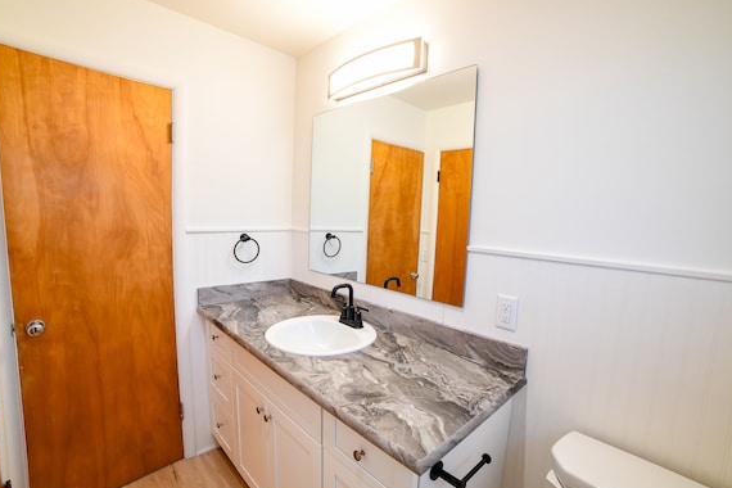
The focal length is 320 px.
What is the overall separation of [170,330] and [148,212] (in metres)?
0.63

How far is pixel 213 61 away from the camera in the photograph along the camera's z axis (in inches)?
69.1

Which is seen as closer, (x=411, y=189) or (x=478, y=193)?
(x=478, y=193)

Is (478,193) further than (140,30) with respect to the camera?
No

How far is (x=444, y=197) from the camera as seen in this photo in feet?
4.30

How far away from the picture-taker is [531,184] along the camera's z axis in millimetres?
1072

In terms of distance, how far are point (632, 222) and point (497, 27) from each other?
2.65 ft

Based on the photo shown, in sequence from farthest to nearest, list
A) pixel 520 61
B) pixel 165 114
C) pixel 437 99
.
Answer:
pixel 165 114 > pixel 437 99 > pixel 520 61

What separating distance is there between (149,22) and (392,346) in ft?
6.23

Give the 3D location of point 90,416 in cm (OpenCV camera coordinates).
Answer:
(-129, 81, 152)

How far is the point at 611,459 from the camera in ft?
2.82

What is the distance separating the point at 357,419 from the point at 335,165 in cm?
138

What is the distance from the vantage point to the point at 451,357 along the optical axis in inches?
49.0

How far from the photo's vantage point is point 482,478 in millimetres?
1026

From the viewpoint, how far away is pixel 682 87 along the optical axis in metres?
0.80

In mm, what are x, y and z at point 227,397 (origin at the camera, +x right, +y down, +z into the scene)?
(-709, 793, 1649)

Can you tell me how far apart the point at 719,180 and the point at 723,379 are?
0.50m

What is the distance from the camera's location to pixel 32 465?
1.40 m

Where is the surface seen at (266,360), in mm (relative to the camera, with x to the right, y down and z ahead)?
(-375, 442, 1211)

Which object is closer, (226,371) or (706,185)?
(706,185)

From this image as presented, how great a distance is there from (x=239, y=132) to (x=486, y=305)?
5.33 feet

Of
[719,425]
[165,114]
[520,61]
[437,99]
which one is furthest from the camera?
[165,114]

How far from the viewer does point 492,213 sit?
117cm
